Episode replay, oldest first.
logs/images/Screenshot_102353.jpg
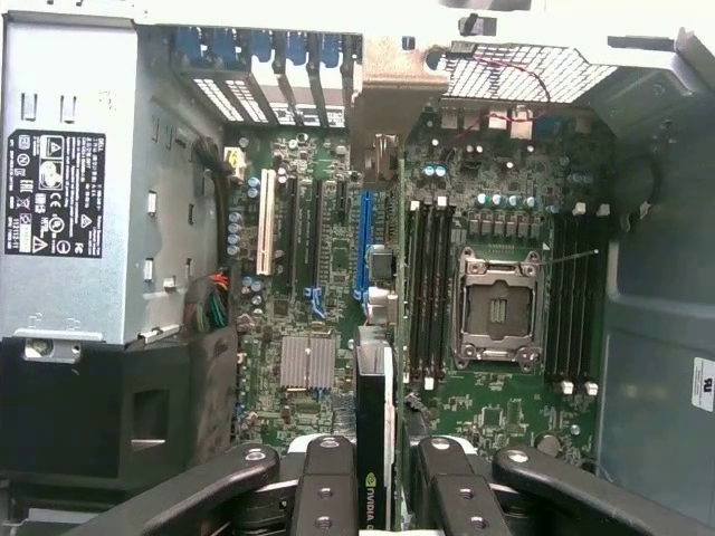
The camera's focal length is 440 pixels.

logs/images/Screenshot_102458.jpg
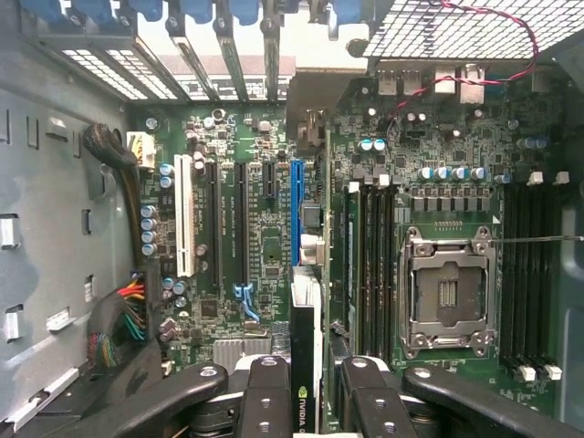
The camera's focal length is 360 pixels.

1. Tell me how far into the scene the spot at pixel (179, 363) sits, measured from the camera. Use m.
0.271 m from the camera.
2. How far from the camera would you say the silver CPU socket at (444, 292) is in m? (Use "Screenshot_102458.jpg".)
Estimated at 0.275 m.
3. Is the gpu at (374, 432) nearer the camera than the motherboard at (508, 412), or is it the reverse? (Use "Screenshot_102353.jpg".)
The closer one is the gpu.
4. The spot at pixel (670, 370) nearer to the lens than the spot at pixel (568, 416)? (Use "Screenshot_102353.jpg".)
yes
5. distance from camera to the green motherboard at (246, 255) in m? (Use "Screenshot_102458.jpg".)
The depth is 0.260 m.
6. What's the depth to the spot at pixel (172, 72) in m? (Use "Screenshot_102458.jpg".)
The camera is 0.200 m from the spot at pixel (172, 72).
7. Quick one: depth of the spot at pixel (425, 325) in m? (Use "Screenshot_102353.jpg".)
Somewhere near 0.369 m.
